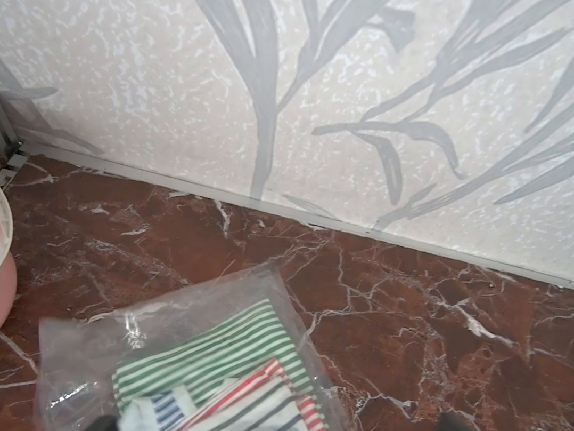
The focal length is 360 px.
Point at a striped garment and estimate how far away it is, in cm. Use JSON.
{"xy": [228, 351], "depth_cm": 40.8}
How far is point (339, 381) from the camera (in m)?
0.424
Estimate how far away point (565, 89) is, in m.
0.379
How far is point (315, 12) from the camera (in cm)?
36.1
